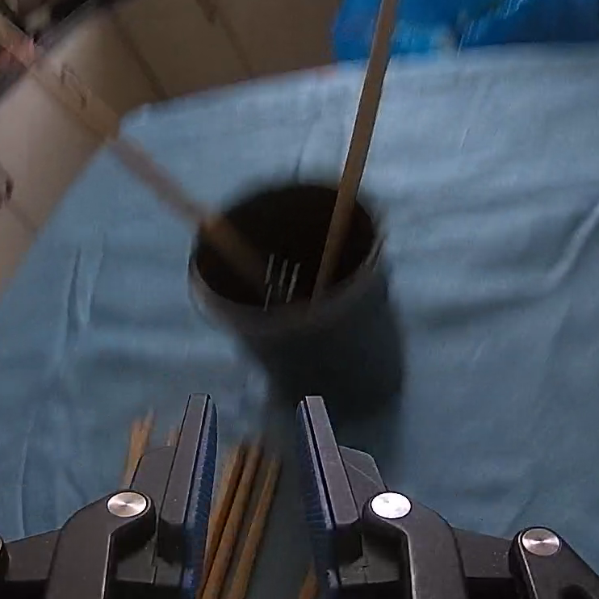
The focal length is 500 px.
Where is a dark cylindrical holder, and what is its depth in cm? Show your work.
Pixel: (338, 350)
Opposite edges: (214, 318), (387, 286)
Span in pixels = √((387 − 214)² + (318 − 286)²) = 176 px
Physical span ≈ 6.8 cm
Distance = focal length × physical span / span in pixels = 500 × 6.8 / 176 = 19.3 cm
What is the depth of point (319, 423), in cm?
10.9
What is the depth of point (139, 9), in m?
1.404
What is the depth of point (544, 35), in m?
0.405
